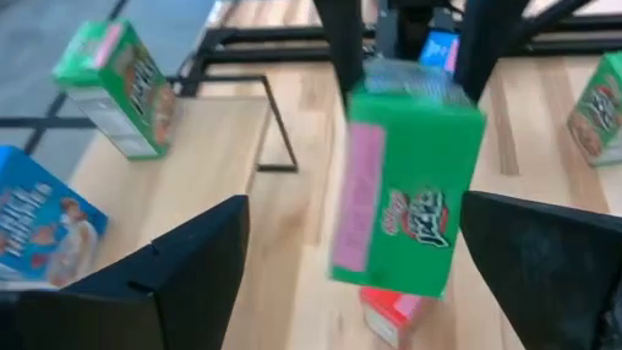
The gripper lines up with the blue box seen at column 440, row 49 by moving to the right.
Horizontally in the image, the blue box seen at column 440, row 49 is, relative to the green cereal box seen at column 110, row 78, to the right.
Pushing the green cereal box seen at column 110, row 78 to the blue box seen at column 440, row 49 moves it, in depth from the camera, farther
